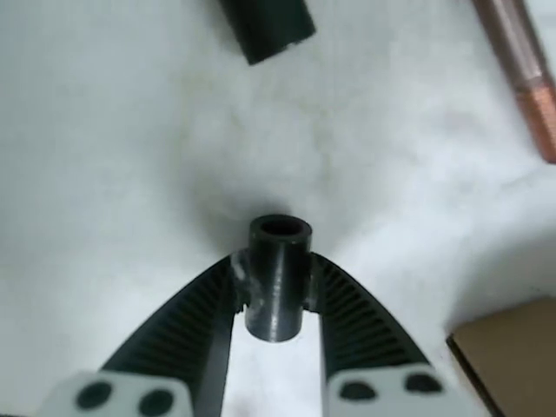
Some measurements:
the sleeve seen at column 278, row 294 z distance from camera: 118 millimetres
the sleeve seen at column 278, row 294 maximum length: 41 millimetres
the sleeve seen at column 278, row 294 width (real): 23 millimetres
